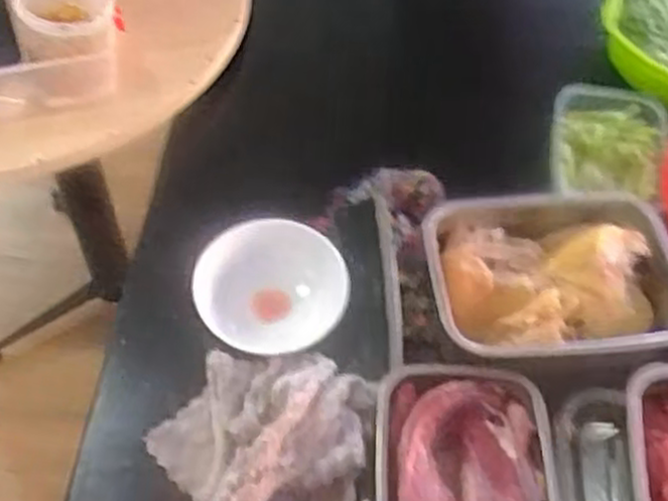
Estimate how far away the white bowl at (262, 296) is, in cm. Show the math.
Edge pixels: (191, 287), (350, 287)
True size ≈ 14.7 cm
Size in pixels = 350 − 191 = 159 px
Focal length ≈ 790 px
Depth = focal length × true size / size in pixels = 790 × 14.7 / 159 = 73.0 cm
